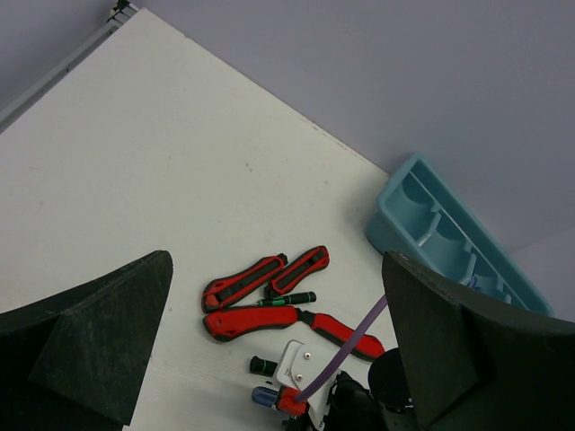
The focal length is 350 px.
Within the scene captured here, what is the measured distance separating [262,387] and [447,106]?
2.136 feet

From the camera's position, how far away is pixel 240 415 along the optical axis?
0.41 m

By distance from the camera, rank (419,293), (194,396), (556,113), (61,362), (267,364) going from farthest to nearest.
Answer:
(556,113) > (267,364) > (194,396) > (419,293) > (61,362)

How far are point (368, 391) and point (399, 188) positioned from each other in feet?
1.96

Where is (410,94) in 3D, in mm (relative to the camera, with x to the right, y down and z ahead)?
(250, -261, 726)

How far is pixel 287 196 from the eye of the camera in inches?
25.01

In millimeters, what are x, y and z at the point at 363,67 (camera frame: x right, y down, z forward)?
(147, -305, 698)

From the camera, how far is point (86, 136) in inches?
18.50

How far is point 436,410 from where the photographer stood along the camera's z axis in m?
0.10

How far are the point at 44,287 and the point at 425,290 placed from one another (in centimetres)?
39.4

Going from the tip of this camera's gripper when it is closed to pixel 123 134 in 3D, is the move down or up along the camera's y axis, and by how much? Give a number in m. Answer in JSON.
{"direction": "up", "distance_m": 0.141}

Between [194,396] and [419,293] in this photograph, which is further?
[194,396]

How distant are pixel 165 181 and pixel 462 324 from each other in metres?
0.48

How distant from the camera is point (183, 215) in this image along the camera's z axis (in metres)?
0.49

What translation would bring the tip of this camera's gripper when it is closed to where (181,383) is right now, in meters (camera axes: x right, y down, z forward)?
(-0.116, 0.167, 0.240)

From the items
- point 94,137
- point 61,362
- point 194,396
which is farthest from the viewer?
point 94,137

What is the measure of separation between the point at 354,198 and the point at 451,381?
2.215 ft

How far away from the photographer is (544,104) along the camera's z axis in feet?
2.29

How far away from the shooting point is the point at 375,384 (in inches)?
10.64

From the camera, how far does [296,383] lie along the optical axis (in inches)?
11.73

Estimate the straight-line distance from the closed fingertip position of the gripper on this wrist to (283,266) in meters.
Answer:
0.39

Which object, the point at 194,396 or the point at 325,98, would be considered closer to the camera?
the point at 194,396

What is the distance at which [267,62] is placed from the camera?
71.7cm

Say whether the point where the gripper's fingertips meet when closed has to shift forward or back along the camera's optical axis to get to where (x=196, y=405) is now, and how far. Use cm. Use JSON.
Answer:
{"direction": "forward", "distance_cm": 23.8}

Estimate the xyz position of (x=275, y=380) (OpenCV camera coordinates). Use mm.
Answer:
(-12, 138, 300)

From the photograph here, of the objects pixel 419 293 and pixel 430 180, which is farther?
pixel 430 180

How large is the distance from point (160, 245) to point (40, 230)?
13.0cm
